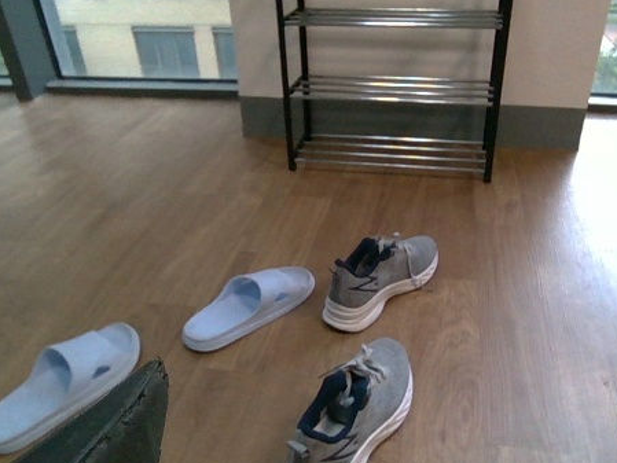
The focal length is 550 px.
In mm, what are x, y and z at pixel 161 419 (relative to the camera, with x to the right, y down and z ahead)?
(-26, 34, 98)

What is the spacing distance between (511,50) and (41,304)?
1.175 m

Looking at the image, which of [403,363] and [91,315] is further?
[91,315]

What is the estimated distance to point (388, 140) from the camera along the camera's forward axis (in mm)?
1570

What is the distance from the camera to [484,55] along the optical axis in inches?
53.42

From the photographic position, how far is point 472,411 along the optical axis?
0.711m

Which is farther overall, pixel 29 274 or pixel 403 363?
pixel 29 274

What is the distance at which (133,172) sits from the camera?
1.471 metres

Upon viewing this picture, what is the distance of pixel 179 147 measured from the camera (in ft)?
5.296

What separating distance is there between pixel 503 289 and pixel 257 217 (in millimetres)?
550

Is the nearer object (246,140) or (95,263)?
(95,263)

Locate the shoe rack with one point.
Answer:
(392, 46)

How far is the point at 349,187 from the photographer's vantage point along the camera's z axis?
1340 millimetres

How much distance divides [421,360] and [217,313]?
323mm

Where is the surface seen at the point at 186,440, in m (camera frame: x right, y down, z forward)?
(-0.157, 0.270, 0.707)

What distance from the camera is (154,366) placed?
97mm

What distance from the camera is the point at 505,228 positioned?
3.697 ft

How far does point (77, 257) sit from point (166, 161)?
1.614 feet
